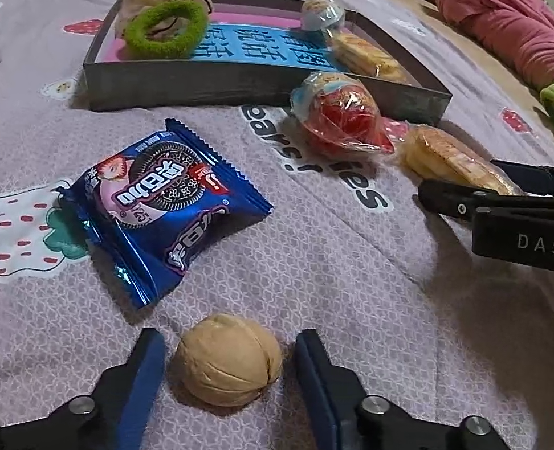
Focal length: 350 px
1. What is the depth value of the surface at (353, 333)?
0.128 m
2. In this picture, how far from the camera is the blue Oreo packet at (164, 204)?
0.130 m
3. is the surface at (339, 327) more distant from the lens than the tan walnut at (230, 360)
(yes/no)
yes
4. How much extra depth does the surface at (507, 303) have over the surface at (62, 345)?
0.052 m
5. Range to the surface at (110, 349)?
0.106 m
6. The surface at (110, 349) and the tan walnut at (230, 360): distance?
0.044 m
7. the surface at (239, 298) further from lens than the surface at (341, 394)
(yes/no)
yes
